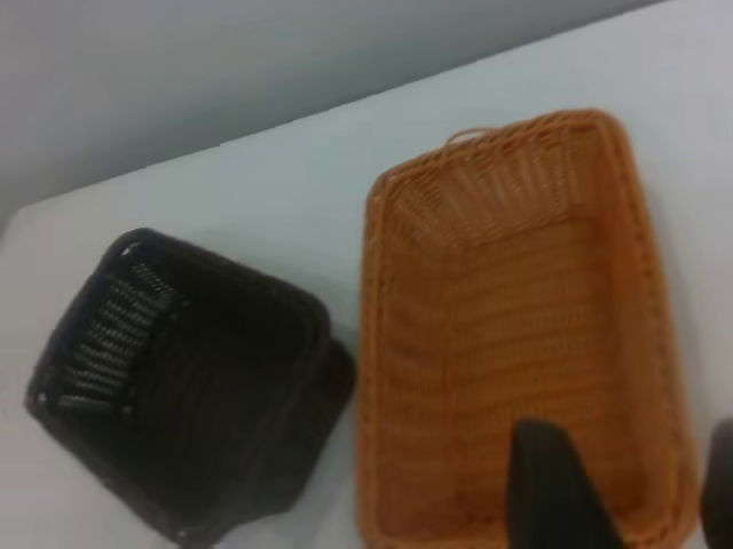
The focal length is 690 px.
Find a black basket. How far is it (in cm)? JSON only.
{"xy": [135, 365], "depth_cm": 73.7}
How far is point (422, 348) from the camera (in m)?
0.573
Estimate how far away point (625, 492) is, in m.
0.477
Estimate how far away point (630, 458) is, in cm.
48.7
